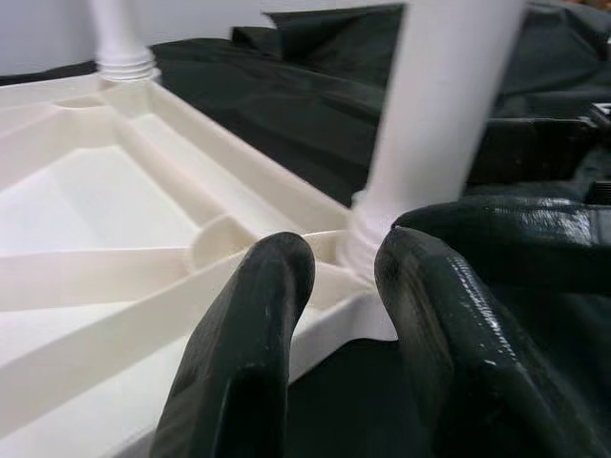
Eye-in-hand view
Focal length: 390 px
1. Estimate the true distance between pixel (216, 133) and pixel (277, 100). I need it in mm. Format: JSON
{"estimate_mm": 163}
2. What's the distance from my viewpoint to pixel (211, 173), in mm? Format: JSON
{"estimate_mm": 273}
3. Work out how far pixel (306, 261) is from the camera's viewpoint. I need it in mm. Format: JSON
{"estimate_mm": 91}
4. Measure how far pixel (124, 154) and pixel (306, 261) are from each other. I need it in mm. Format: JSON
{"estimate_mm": 249}
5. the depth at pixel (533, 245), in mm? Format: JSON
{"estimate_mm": 98}
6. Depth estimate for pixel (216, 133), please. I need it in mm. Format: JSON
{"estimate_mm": 280}
